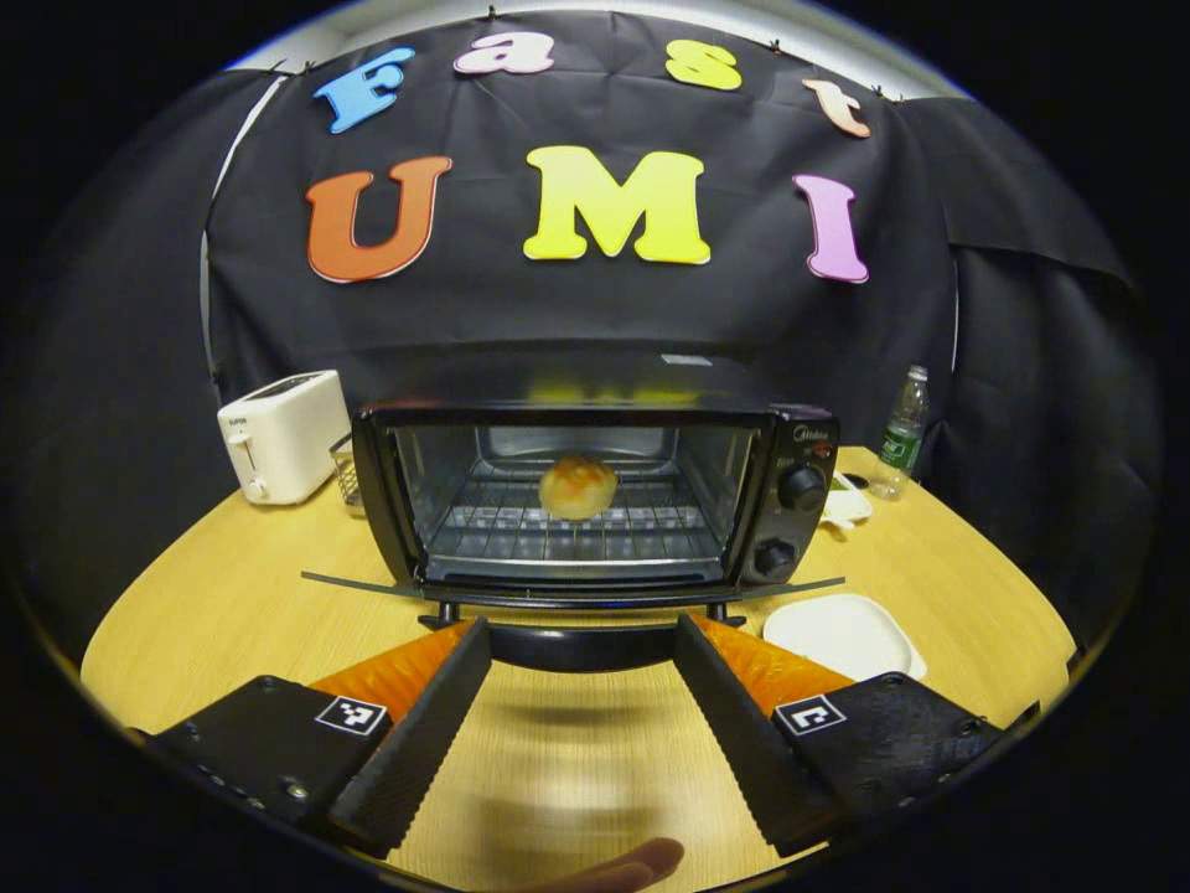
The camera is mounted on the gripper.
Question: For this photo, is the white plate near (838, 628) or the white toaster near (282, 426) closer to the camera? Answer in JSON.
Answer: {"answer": "white plate"}

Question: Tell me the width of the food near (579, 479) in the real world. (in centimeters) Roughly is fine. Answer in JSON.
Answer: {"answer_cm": 6}

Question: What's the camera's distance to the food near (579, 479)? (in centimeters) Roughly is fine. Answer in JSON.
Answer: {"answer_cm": 33}

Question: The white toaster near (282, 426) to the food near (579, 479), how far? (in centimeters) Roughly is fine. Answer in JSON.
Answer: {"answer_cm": 39}

